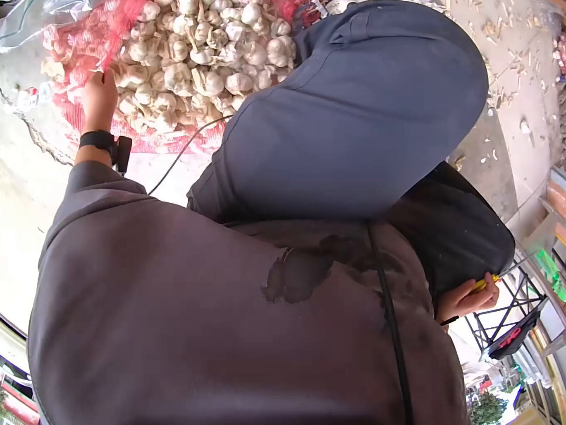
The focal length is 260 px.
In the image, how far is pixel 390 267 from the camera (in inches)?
9.38

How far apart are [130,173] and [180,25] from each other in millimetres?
471

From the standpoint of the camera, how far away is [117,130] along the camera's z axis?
46.1cm

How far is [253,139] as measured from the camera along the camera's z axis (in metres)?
0.254

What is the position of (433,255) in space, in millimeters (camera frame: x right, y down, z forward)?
(252, 75, 371)

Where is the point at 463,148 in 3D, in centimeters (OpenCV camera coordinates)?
(67.3, -22.3, 74.8)

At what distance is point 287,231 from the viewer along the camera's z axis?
0.828 ft

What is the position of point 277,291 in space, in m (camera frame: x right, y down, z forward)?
(-0.003, 0.047, 0.147)

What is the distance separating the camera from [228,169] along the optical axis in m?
0.283

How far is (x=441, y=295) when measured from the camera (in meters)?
0.366

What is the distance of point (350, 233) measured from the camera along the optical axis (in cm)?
25.4

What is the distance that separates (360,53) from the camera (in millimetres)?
186

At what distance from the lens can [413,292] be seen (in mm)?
239

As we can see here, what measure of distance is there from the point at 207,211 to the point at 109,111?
235mm
